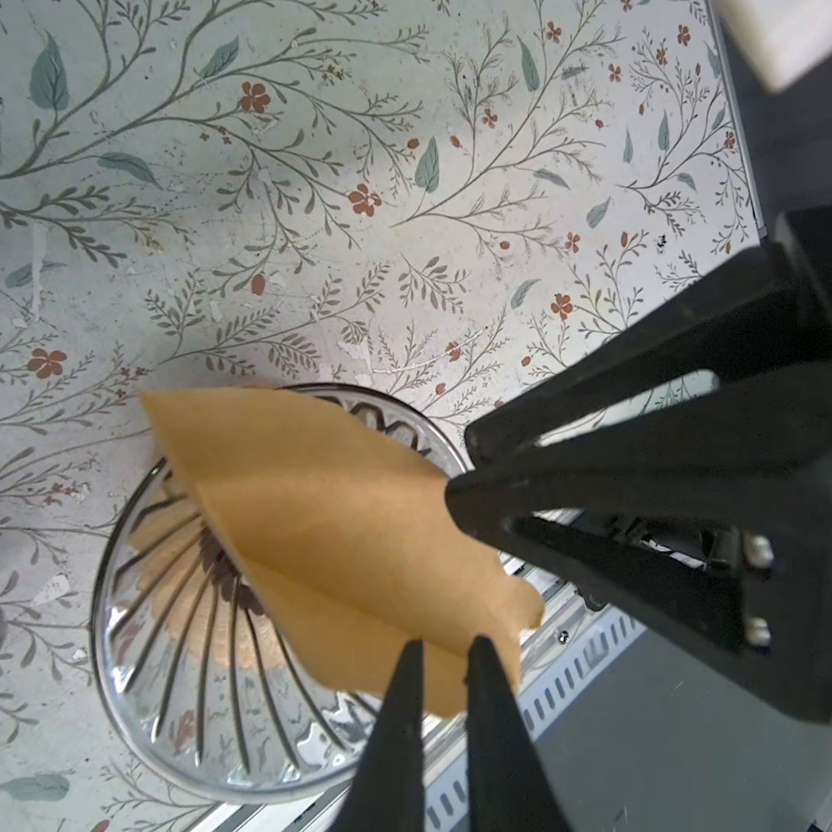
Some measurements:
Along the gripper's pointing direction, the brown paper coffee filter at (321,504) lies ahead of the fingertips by 3.5 cm.
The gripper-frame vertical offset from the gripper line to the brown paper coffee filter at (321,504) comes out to 0.8 cm up.
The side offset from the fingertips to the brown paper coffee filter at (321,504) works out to 2.8 cm to the left.
